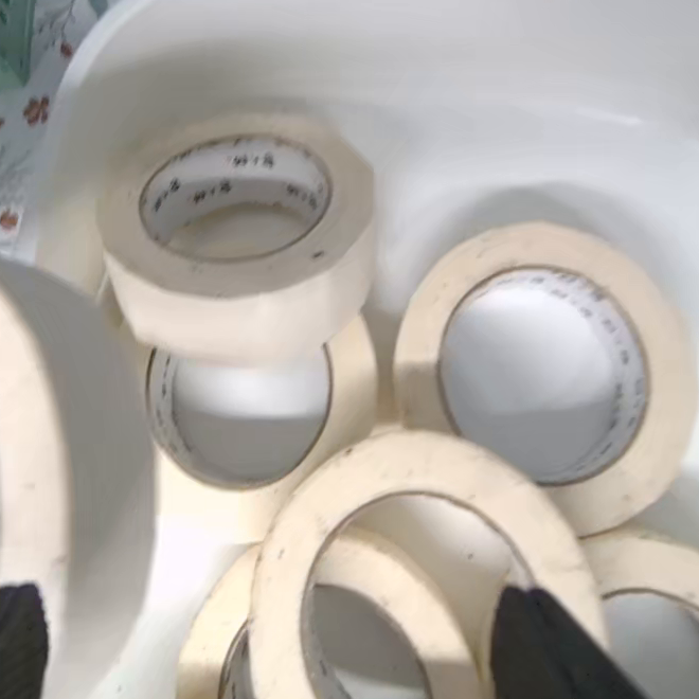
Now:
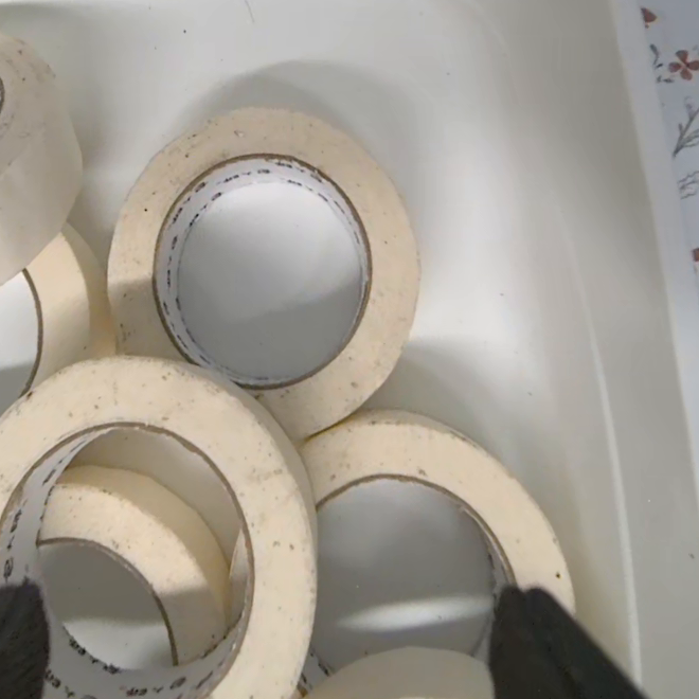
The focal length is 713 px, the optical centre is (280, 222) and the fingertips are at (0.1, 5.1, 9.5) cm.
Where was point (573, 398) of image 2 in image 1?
out of view
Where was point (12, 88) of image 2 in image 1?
[339, 176]
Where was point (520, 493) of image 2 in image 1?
out of view
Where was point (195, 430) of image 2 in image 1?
[501, 513]
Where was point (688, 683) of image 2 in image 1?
out of view
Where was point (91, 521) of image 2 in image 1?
[364, 576]
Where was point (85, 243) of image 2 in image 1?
[371, 319]
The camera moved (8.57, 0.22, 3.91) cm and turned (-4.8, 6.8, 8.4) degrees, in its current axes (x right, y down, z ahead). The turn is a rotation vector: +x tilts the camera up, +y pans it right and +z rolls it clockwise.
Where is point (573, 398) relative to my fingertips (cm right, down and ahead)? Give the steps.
Same point in image 1: out of view, so can't triangulate
Depth by eye ≈ 27.2 cm
Right of the camera ≈ 11.2 cm
Down from the camera ≈ 6.3 cm
From the fingertips = (right, down, depth) − fingertips = (11.2, 6.3, 27.2) − (0.1, 5.1, 9.5) = (11.1, 1.2, 17.7) cm
Between the fingers? no
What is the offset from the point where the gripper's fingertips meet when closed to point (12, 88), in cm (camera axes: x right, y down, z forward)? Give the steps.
Same point in image 1: (339, 176)
Lens distortion: small
With the camera's turn undone = (339, 176) rotated by (4.8, -6.8, -8.4) degrees = (243, 114)
Shift in x = 243 − 12 = 231 px
Pixels from centre = 243 − 280 = -37 px
Depth = (focal length × move right − pixels from centre × move ahead) ÷ shift = (713 × 8.57 − (-37) × 3.91) ÷ 231 = (6110.41 − (-144.67)) ÷ 231 = 6255.08 ÷ 231 = 27.1 cm
Right of the camera ≈ -10.2 cm
Down from the camera ≈ -4.8 cm
From the fingertips = (right, down, depth) − fingertips = (-10.2, -4.8, 27.1) − (0.1, 5.1, 9.5) = (-10.3, -9.9, 17.6) cm
Between the fingers? no
